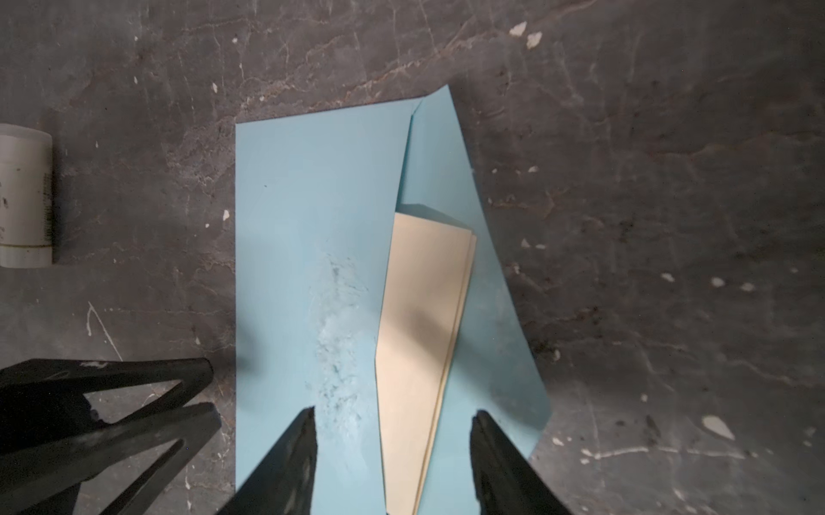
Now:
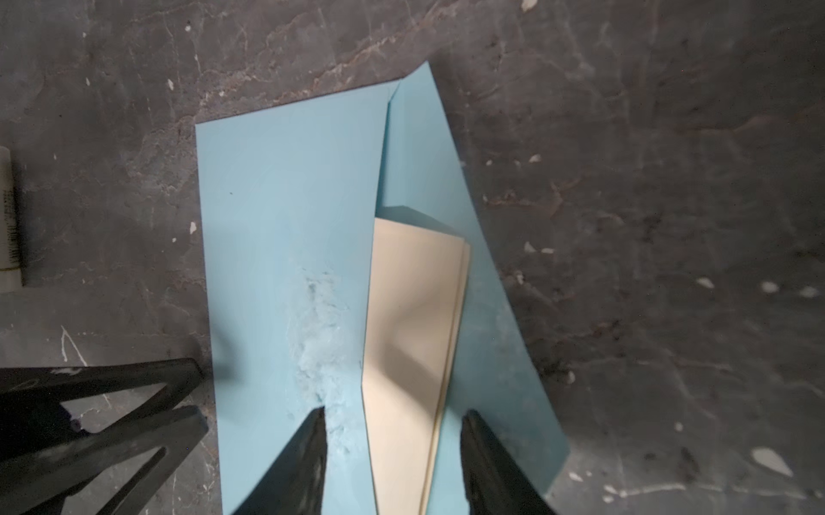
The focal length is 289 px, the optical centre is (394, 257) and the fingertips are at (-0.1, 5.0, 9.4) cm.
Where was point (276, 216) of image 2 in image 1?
[305, 208]
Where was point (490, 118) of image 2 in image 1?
[497, 133]
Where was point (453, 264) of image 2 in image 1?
[461, 252]
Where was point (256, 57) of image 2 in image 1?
[296, 69]
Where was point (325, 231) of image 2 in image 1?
[349, 224]
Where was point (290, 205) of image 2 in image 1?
[318, 199]
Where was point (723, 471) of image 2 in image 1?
[679, 435]
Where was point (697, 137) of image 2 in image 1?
[663, 158]
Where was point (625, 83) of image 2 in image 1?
[608, 112]
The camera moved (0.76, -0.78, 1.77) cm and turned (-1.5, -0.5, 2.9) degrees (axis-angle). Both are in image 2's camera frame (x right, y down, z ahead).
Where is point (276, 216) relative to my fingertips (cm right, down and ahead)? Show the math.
Match in image 1: (305, 208)
Lens distortion: small
Corrected for the turn = (305, 208) rotated by (1.5, 0.5, -2.9) degrees = (305, 205)
Parallax in x = 305 − 276 = 29 px
Pixels from centre = 305 − 394 = -89 px
Depth = (focal length × move right − pixels from centre × move ahead) / parallax = (289 × 0.76 − (-89) × 1.77) / 29 = (219.64 − (-157.53)) / 29 = 377.17 / 29 = 13.0 cm
Right of the camera = (x − centre x) × depth / focal length = (276 − 394) × 13.0 / 289 = -5.3 cm
Down from the camera = (y − centre y) × depth / focal length = (216 − 257) × 13.0 / 289 = -1.8 cm
From the fingertips = (right, down, depth) − fingertips = (-5.3, -1.8, 13.0) − (-0.1, 5.0, 9.4) = (-5.2, -6.8, 3.6) cm
Between the fingers? no
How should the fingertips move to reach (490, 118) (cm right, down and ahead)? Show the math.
Match in image 1: (497, 133)
Lens distortion: small
Corrected for the turn = (497, 133) rotated by (1.5, 0.5, -2.9) degrees = (494, 118)
Parallax in x = 494 − 490 = 4 px, too small to triangulate
Depth by eye ≈ 9.9 cm
Right of the camera ≈ 3.3 cm
Down from the camera ≈ -4.5 cm
From the fingertips = (right, down, depth) − fingertips = (3.3, -4.5, 9.9) − (-0.1, 5.0, 9.4) = (3.4, -9.5, 0.5) cm
Between the fingers? no
